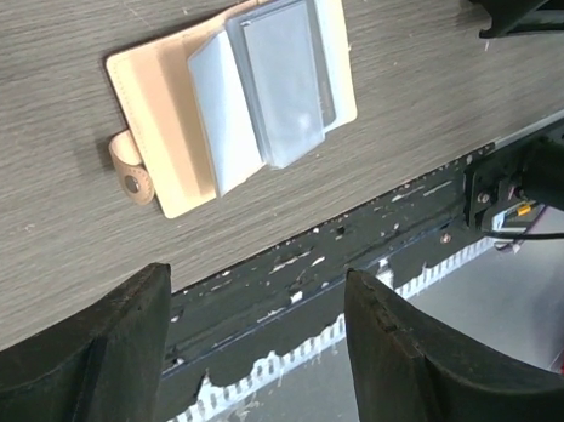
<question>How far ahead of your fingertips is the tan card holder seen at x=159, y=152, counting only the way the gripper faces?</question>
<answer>around 13.9 centimetres</answer>
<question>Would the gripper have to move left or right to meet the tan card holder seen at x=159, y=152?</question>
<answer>left</answer>
